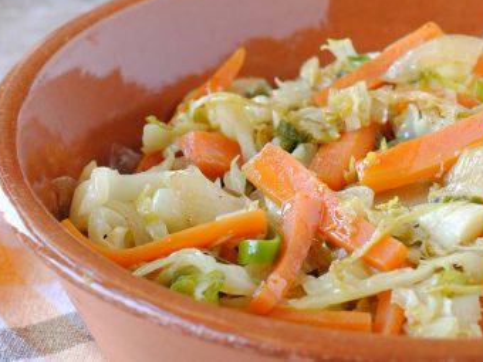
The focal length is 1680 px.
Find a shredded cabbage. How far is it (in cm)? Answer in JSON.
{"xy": [203, 273], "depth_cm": 45.1}
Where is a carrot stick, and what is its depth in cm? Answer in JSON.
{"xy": [183, 237], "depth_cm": 46.4}
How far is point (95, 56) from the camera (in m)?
0.537
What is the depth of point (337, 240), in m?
0.462
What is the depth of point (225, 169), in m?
0.510
